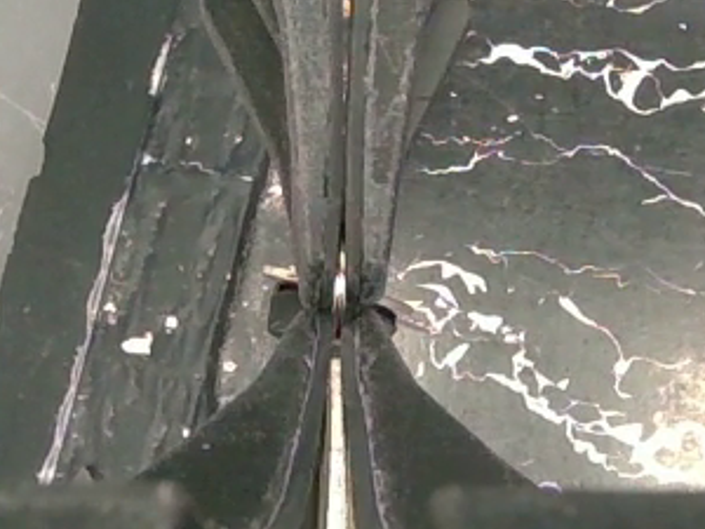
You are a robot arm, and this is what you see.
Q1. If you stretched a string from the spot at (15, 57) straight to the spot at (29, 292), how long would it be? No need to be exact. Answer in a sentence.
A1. I'd say 128mm.

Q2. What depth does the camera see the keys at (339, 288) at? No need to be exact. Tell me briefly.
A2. Approximately 138mm.

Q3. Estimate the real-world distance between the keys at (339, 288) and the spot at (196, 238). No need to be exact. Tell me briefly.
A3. 324mm

